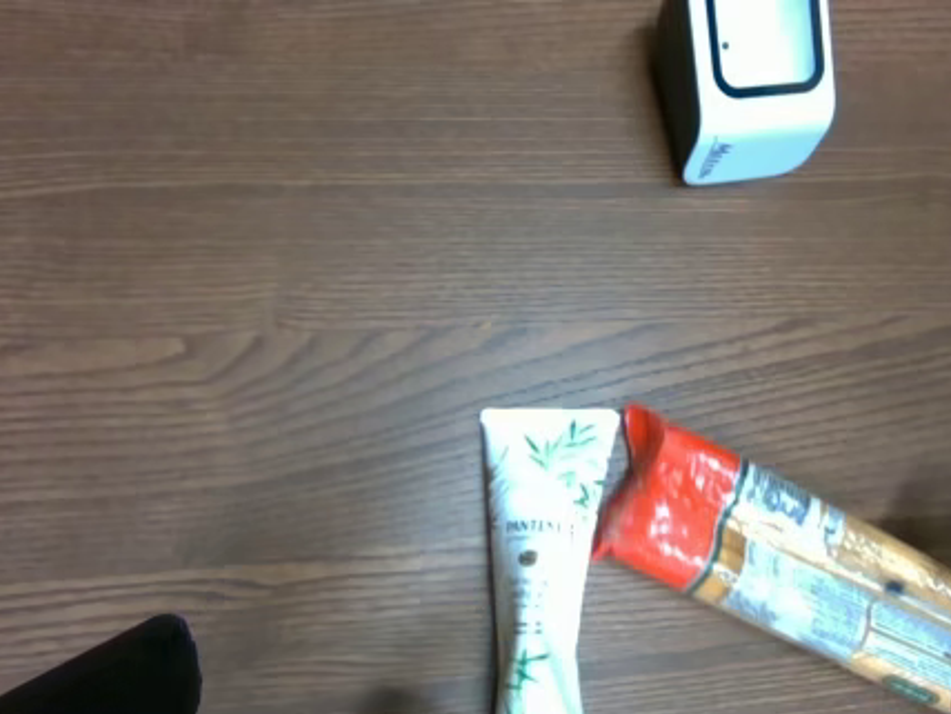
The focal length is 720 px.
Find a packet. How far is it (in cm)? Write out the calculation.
Pixel: (712, 523)
Edges: (758, 626), (822, 501)
Size in pixels = sqrt((822 - 758)^2 + (626 - 501)^2) = 140 px
Real size ≈ 7.9 cm
Depth = focal length * real size / size in pixels = 720 * 7.9 / 140 = 40.6 cm
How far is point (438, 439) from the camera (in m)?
0.401
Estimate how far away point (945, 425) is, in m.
0.468
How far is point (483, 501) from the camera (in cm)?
40.0
